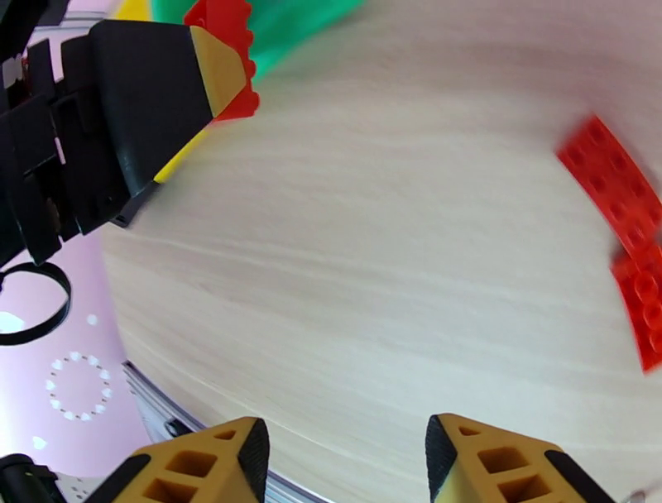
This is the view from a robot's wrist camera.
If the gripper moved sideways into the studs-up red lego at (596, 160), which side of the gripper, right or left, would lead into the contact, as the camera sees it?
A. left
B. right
B. right

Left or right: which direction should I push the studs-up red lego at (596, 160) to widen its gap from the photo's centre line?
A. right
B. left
A. right

